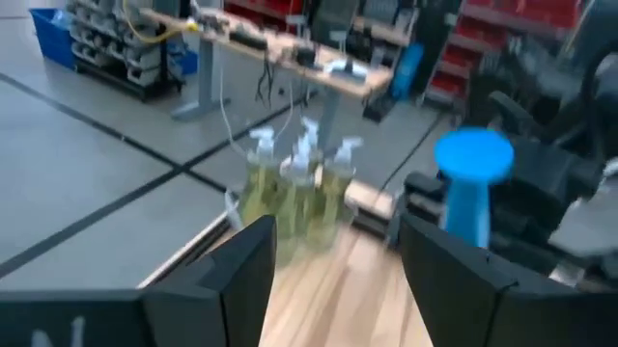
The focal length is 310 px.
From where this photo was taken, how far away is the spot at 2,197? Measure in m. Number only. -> 1.61
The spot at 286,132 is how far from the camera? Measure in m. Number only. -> 2.87
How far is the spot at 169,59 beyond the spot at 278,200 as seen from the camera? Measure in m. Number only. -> 2.30
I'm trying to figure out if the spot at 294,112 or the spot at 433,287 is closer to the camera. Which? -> spot at 433,287
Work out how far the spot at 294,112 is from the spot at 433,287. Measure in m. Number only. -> 3.27
